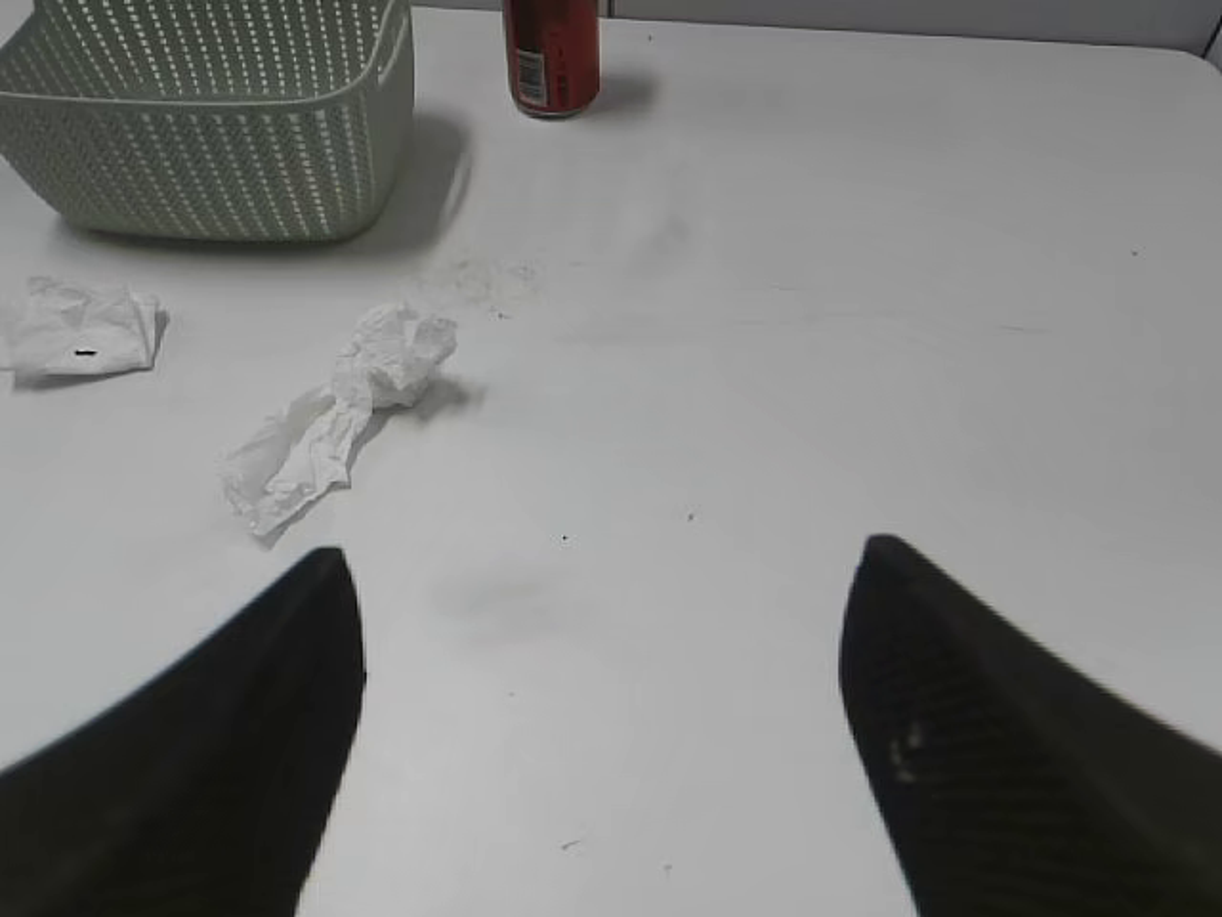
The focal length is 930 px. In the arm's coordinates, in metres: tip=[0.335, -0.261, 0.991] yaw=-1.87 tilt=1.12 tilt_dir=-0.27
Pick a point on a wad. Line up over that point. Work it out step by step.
Wad: pixel (79, 329)
Going straight down, the gripper lands: below the image
Gap right in the image ≈ -0.253 m
Gap up in the image ≈ 0.263 m
Image right, in the arm's axes = (cos(yaw), sin(yaw)) = (cos(-1.87), sin(-1.87)) = (-0.295, -0.956)
Image up, in the arm's axes = (-sin(yaw), cos(yaw)) = (0.956, -0.295)
Move = gap right × image right + gap up × image up = -0.253 × (-0.295, -0.956) + 0.263 × (0.956, -0.295) = (0.326, 0.164) m
Target = tip + move = (0.335, -0.261) + (0.326, 0.164) = (0.661, -0.097) m
Distance to move = √(0.326² + 0.164²) = 0.365 m
Lined up already (within 0.02 m)? 0.365 ≥ 0.02, so no
